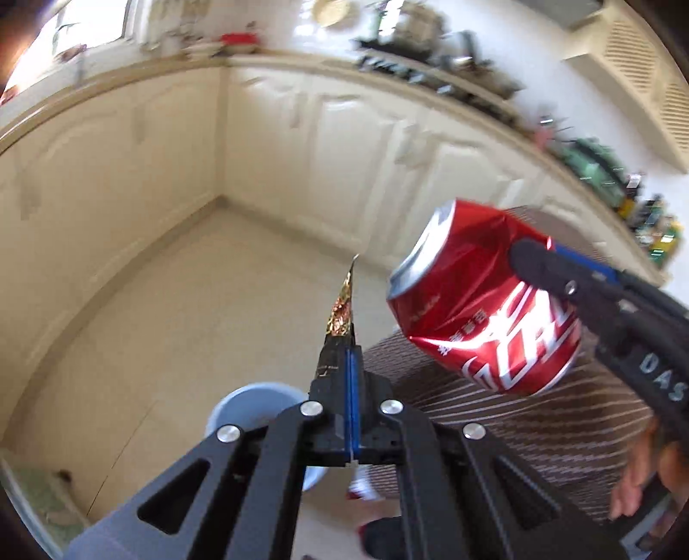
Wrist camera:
**Question:** Looking at this photo, what's the depth of the spot at pixel x=222, y=441 (metres)?
**Answer:** 0.060 m

**Question:** how far is the spot at pixel x=382, y=253 from the spot at pixel x=479, y=278 in real life
Measure in metres.
**Answer:** 0.969 m

**Question:** Depth reading at the spot at pixel x=418, y=417 (metres)?
**Answer:** 0.074 m

**Question:** Along the viewing direction, how far away is the spot at pixel x=163, y=202 (metres)?
**Answer:** 0.863 m

**Question:** What's the z-distance of the spot at pixel x=479, y=278 from the camera (metres)?
**Answer:** 0.109 m

